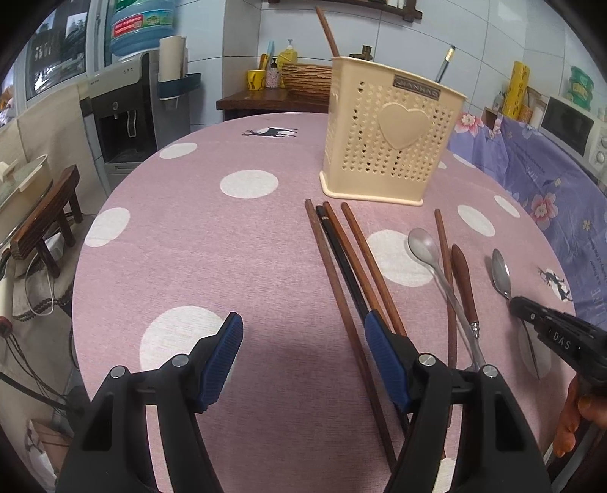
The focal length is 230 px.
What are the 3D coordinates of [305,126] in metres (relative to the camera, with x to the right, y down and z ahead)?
(0.004, -0.275, 0.449)

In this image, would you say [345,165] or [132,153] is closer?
[345,165]

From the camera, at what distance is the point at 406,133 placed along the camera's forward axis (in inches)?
7.82

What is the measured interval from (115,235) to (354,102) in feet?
0.91

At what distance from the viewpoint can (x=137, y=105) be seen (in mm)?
507

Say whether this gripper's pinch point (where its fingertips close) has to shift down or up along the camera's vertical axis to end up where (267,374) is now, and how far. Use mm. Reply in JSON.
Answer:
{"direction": "down", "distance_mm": 38}

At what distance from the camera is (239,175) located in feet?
0.92

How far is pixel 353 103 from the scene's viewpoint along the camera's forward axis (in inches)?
7.03

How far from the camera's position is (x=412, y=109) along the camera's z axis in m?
0.18

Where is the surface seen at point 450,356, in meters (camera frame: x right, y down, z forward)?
(0.110, 0.077, 0.137)

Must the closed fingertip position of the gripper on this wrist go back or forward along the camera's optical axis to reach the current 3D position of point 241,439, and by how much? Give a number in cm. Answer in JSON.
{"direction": "back", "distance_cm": 3.3}

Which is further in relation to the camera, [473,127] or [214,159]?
[473,127]

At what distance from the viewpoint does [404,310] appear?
6.53 inches

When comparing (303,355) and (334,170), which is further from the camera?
(334,170)

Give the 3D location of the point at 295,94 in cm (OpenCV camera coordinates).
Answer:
(-3.4, -61.9, 74.8)

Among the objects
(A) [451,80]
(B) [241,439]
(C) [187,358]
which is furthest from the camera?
(A) [451,80]

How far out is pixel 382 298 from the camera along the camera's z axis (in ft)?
0.56

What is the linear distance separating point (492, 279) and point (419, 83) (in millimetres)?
220

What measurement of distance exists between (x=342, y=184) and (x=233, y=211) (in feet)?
0.40

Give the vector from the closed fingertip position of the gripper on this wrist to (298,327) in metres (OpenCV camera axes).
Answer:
(-0.003, 0.014, 0.021)

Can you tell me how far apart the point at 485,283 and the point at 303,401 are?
8.41 inches

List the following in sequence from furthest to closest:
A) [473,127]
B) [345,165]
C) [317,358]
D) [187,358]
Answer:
[473,127]
[345,165]
[317,358]
[187,358]

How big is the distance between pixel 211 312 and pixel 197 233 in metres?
0.09

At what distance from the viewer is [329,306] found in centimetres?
16.5

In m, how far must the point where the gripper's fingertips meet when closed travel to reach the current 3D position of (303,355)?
0.03

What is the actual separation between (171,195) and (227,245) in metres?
0.12

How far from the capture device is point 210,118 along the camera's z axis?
2.639ft
